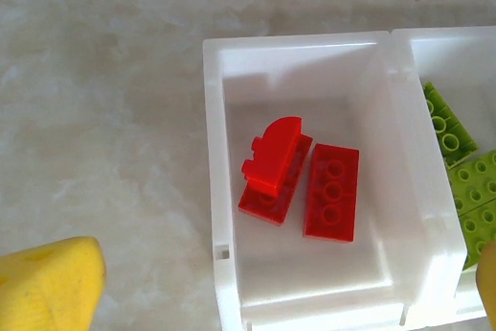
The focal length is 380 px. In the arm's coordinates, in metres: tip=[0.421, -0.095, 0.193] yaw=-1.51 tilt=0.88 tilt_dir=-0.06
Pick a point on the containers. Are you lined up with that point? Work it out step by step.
Containers: pixel (401, 129)
Going straight down, the gripper lands at: (252, 277)
Error right in the image: about 0.079 m
Error up in the image: about 0.079 m
Image right, in the arm's axes = (cos(yaw), sin(yaw)) = (cos(-1.51), sin(-1.51)) = (0.061, -0.998)
Image up, in the arm's axes = (-sin(yaw), cos(yaw)) = (0.998, 0.061)
Move = error right * image right + error up * image up = 0.079 * (0.061, -0.998) + 0.079 * (0.998, 0.061) = (0.084, -0.074) m
Target = tip + move = (0.421, -0.095) + (0.084, -0.074) = (0.505, -0.169) m
Length of the move = sqrt(0.084^2 + (-0.074)^2) = 0.112 m
Lined up (within 0.02 m)? 0.112 >= 0.02, so no
